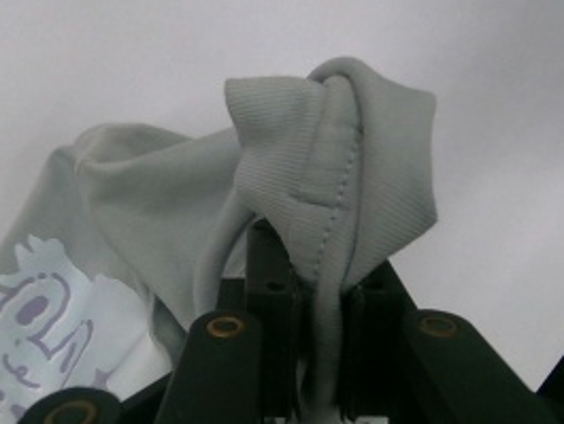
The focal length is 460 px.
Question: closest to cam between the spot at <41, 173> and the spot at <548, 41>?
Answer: the spot at <41, 173>

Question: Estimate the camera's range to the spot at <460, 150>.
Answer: approx. 271 millimetres

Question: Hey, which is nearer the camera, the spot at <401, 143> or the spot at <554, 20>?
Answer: the spot at <401, 143>

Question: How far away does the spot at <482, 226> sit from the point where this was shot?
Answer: approx. 271 millimetres

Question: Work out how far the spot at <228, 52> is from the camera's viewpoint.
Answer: approx. 260 millimetres

